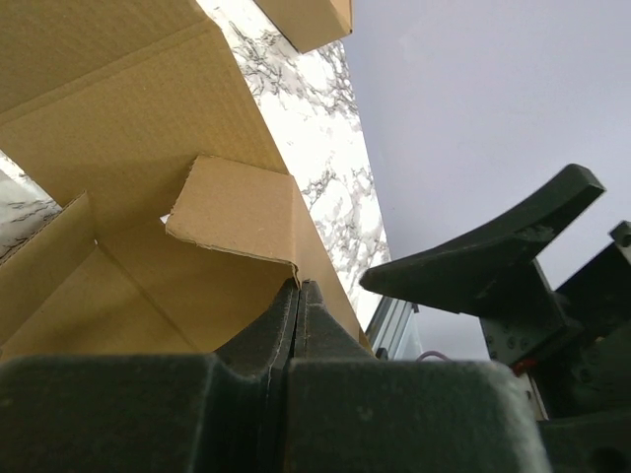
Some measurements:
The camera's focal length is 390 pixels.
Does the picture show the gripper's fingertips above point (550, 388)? yes
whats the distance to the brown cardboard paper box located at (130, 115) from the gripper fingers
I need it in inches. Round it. 3 inches
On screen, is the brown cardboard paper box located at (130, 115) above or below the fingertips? above
